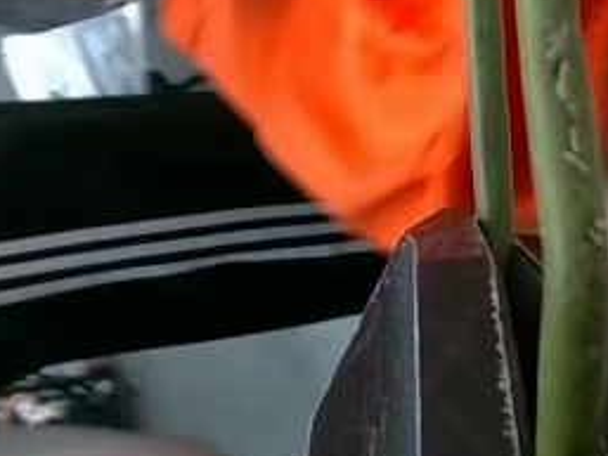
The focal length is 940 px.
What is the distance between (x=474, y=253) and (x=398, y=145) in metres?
0.148

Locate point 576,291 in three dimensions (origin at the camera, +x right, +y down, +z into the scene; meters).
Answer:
(0.019, 0.004, 0.062)

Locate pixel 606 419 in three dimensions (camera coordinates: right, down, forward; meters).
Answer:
(0.021, 0.013, 0.062)

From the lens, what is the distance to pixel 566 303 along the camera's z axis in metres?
0.062

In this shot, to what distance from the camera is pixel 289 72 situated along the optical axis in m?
0.287

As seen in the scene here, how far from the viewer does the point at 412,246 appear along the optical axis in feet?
0.264

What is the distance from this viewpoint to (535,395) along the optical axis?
0.068 metres

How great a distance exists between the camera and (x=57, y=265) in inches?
36.56

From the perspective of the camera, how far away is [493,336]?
2.70 inches

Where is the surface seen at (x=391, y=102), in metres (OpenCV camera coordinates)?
(0.022, -0.031, 0.228)

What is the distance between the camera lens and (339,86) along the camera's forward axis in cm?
25.2

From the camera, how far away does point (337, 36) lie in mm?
249

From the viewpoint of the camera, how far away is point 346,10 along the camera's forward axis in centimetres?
24.1
